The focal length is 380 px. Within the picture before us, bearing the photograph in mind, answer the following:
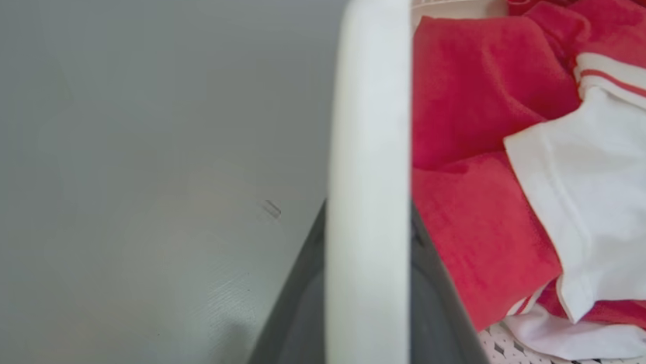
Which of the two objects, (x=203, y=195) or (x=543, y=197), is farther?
(x=203, y=195)

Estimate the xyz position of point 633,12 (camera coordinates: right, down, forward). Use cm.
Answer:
(12.5, -6.9, 13.8)

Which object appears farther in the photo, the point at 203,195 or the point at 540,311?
the point at 203,195

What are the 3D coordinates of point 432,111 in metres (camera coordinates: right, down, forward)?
(0.046, -0.030, 0.156)

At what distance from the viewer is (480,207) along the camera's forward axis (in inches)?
5.72

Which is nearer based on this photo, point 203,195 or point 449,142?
point 449,142

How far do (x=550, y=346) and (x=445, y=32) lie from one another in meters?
0.157

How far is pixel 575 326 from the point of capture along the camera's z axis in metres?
0.177

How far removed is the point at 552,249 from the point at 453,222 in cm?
4.9

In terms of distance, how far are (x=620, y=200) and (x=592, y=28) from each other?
0.072 metres

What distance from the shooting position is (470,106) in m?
0.149

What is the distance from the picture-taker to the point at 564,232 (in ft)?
0.495

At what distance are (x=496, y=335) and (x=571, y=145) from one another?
0.361 ft

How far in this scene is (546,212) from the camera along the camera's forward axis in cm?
15.0

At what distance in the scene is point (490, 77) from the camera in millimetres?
142

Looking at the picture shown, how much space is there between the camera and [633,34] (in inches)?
5.37

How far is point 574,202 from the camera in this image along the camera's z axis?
0.148m
